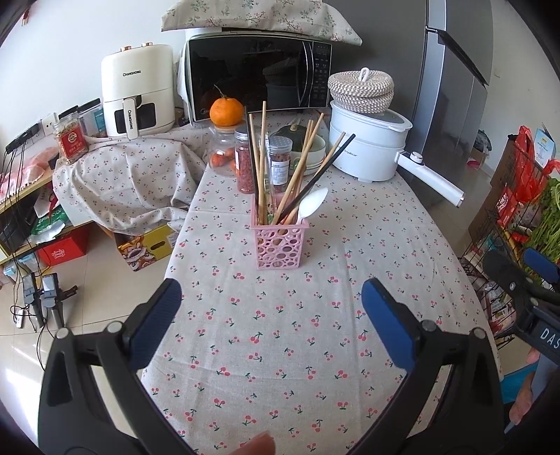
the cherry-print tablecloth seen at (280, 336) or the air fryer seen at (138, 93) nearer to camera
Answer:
The cherry-print tablecloth.
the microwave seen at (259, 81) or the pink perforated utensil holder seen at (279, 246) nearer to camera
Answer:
The pink perforated utensil holder.
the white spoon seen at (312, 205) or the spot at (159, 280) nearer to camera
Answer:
The white spoon seen at (312, 205).
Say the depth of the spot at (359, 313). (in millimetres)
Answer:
283 mm.
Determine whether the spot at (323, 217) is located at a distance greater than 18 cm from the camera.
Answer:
Yes.
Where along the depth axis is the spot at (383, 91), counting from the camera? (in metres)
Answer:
0.372 m.
